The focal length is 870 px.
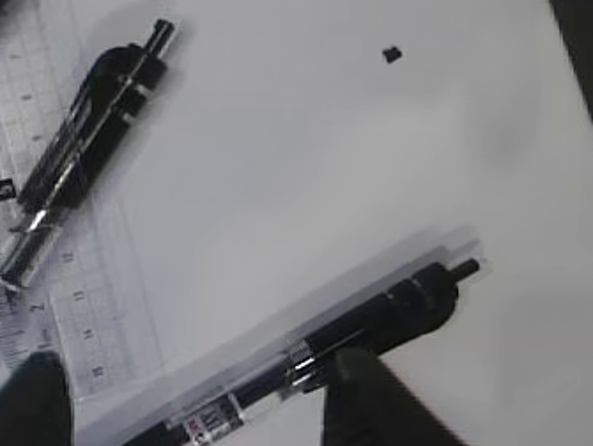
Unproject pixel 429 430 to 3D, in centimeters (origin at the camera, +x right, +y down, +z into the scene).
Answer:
(1.4, 2.2, 9.6)

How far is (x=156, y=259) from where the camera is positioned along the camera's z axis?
226mm

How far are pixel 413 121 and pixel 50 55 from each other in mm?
97

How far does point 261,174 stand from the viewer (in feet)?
0.75

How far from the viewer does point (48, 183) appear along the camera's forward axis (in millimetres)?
208

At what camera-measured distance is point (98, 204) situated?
8.60 inches

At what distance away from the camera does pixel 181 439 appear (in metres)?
0.23

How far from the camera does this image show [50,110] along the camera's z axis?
20.8 cm

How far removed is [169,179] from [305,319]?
0.05 meters

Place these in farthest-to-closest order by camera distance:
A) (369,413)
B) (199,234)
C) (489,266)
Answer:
(489,266)
(199,234)
(369,413)

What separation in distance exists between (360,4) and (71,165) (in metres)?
0.09

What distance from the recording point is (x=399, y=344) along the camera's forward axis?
9.44 inches

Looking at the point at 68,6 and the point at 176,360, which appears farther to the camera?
the point at 176,360

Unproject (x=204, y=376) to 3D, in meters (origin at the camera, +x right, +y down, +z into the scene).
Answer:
(-0.025, 0.041, 0.234)

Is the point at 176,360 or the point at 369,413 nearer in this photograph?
the point at 369,413

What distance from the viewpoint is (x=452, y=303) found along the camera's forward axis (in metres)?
0.24

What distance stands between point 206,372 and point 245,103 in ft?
0.24

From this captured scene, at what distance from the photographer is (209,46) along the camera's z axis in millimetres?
220

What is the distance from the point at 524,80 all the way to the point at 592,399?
94mm

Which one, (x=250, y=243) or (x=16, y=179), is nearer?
(x=16, y=179)

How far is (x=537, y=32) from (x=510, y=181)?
0.04 metres

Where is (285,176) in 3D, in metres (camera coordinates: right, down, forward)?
(-0.003, -0.012, 0.231)

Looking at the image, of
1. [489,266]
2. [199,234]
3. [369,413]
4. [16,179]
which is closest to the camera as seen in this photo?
[369,413]
